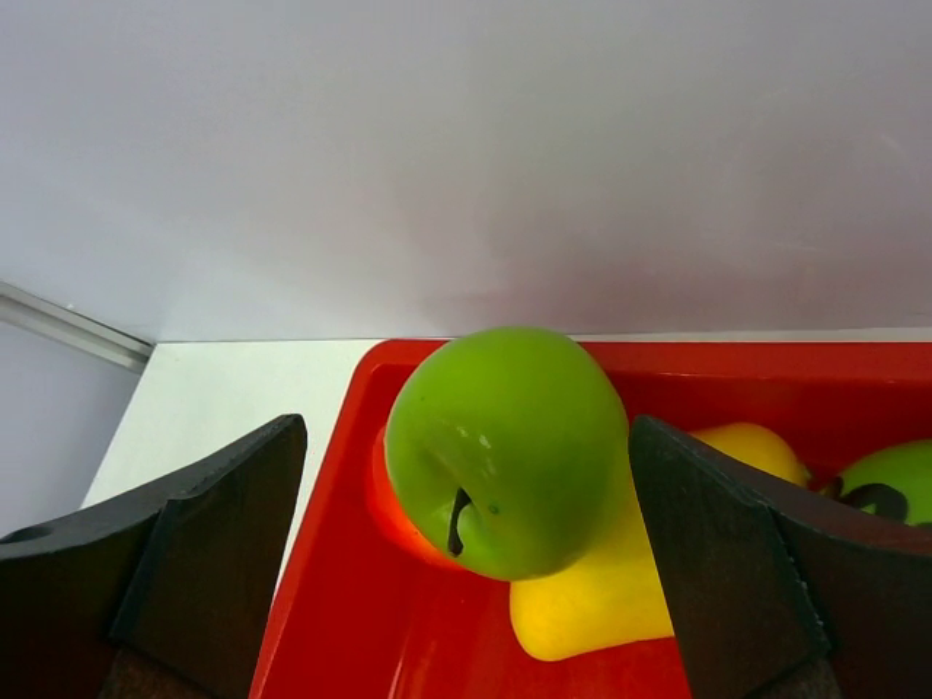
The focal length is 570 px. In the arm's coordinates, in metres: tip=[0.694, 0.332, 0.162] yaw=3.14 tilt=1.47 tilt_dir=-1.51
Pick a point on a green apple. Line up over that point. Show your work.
Green apple: pixel (506, 433)
Where the gripper would land: (481, 440)
Gap right in the picture: about 0.006 m
Gap up in the picture: about 0.002 m
Picture right, in the arm's axes = (cos(yaw), sin(yaw)) = (cos(3.14), sin(3.14)) = (-1.000, 0.002)
Picture up, in the arm's axes = (-sin(yaw), cos(yaw)) = (-0.002, -1.000)
Move = gap right * picture right + gap up * picture up = 0.006 * (-1.000, 0.002) + 0.002 * (-0.002, -1.000) = (-0.006, -0.002) m
Goal = tip + move = (0.694, 0.332) + (-0.006, -0.002) = (0.688, 0.330) m
Distance to move = sqrt((-0.006)^2 + (-0.002)^2) = 0.006 m
Lined up before moving (within 0.02 m)? 0.006 < 0.02, so yes
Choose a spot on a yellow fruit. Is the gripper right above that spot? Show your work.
Yellow fruit: pixel (603, 603)
Where the gripper would land: (481, 440)
Gap right in the picture: about 0.001 m
Gap up in the picture: about -0.031 m
Picture right, in the arm's axes = (cos(yaw), sin(yaw)) = (cos(3.14), sin(3.14)) = (-1.000, 0.002)
Picture up, in the arm's axes = (-sin(yaw), cos(yaw)) = (-0.002, -1.000)
Move = gap right * picture right + gap up * picture up = 0.001 * (-1.000, 0.002) + (-0.031) * (-0.002, -1.000) = (-0.001, 0.031) m
Goal = tip + move = (0.694, 0.332) + (-0.001, 0.031) = (0.693, 0.363) m
Distance to move = sqrt((-0.001)^2 + 0.031^2) = 0.031 m
Lined up (within 0.02 m)? 0.031 >= 0.02, so no
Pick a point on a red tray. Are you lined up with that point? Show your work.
Red tray: pixel (367, 622)
Where the gripper would land: (481, 440)
Gap right in the picture: about -0.127 m
Gap up in the picture: about -0.023 m
Picture right, in the arm's axes = (cos(yaw), sin(yaw)) = (cos(3.14), sin(3.14)) = (-1.000, 0.002)
Picture up, in the arm's axes = (-sin(yaw), cos(yaw)) = (-0.002, -1.000)
Move = gap right * picture right + gap up * picture up = -0.127 * (-1.000, 0.002) + (-0.023) * (-0.002, -1.000) = (0.127, 0.023) m
Goal = tip + move = (0.694, 0.332) + (0.127, 0.023) = (0.821, 0.355) m
Distance to move = sqrt(0.127^2 + 0.023^2) = 0.129 m
Lined up (within 0.02 m)? 0.129 >= 0.02, so no
